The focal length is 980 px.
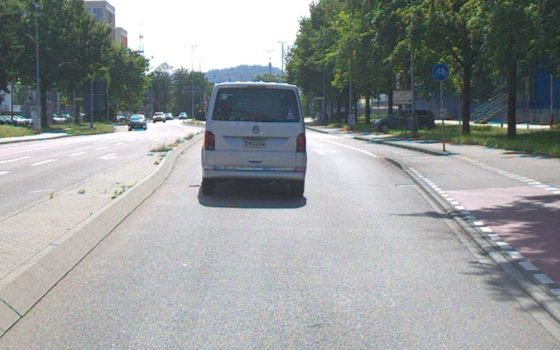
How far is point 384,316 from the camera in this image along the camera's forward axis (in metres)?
7.60

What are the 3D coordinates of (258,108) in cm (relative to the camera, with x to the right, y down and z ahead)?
(-35, -107, 1640)

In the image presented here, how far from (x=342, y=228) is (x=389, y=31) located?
45.2 meters

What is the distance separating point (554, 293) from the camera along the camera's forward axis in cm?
857

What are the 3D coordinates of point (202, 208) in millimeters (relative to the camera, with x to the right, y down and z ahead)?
(-1198, 493, 15222)

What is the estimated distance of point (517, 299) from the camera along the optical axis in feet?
28.2

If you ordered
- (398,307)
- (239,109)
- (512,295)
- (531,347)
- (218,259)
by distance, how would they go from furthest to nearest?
(239,109)
(218,259)
(512,295)
(398,307)
(531,347)

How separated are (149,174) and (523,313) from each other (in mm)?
13707

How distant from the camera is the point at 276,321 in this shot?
744 centimetres

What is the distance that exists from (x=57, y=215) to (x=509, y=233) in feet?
18.9

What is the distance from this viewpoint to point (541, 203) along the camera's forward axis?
16.0 m

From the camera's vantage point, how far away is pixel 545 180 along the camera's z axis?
794 inches

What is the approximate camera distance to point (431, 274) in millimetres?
9590

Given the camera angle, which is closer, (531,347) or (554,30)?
(531,347)

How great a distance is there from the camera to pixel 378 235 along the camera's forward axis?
1251 centimetres

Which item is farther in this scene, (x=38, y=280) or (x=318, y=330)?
(x=38, y=280)

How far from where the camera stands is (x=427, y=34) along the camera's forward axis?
48149 millimetres

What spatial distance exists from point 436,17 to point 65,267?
40.9m

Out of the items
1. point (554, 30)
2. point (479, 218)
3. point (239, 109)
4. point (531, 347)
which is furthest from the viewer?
point (554, 30)

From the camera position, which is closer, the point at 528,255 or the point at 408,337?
the point at 408,337

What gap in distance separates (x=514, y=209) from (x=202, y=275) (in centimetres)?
739

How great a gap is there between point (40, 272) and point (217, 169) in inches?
319

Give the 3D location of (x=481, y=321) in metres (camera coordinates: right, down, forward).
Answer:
(1.52, 1.05, 7.55)
